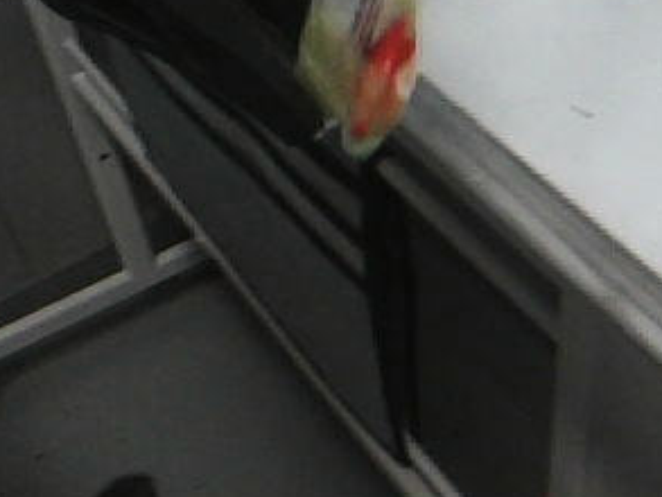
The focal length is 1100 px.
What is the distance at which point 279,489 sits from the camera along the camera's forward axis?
1.305 metres

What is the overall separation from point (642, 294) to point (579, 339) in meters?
0.130

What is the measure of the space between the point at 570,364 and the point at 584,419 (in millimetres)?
29

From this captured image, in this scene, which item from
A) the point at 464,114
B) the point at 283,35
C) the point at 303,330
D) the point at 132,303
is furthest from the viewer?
the point at 132,303

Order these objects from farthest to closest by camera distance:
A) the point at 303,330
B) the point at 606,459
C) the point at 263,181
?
the point at 303,330 > the point at 263,181 > the point at 606,459

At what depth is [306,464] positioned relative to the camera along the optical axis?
52.01 inches

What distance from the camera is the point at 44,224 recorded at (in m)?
1.285

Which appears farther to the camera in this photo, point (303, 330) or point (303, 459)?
point (303, 459)

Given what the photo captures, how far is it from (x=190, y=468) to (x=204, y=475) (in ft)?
0.066

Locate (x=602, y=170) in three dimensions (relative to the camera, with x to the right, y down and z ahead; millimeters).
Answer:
(82, -24, 331)

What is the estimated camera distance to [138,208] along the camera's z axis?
1.321 m

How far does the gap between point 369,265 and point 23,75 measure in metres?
0.640

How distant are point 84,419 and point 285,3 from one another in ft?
3.961

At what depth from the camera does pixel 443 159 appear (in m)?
0.368

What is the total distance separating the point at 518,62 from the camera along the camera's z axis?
35.9 centimetres

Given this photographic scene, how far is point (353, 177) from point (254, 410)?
857 millimetres

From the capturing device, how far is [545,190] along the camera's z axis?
34.1cm

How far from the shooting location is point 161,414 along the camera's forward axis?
1402mm

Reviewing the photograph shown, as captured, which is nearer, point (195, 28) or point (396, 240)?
point (195, 28)

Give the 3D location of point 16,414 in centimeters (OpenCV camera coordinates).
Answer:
(-39.0, 20.8, 143.3)

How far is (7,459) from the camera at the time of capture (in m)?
1.392

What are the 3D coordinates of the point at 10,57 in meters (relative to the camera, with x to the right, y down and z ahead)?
(-0.309, -0.185, 1.114)

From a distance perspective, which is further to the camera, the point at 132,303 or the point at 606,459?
the point at 132,303
